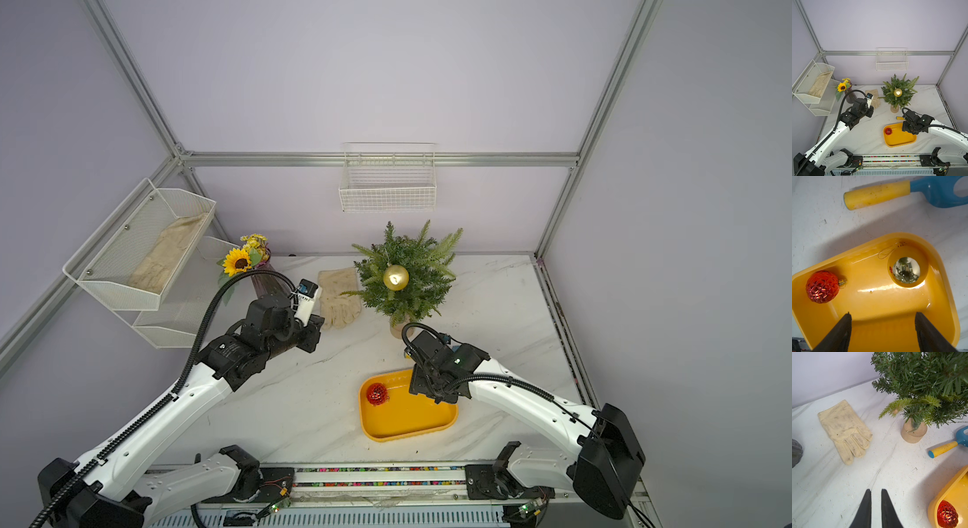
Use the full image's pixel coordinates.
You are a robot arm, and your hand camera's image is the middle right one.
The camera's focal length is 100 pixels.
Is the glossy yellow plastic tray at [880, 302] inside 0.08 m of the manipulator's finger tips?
no
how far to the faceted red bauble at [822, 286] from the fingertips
~0.135 m
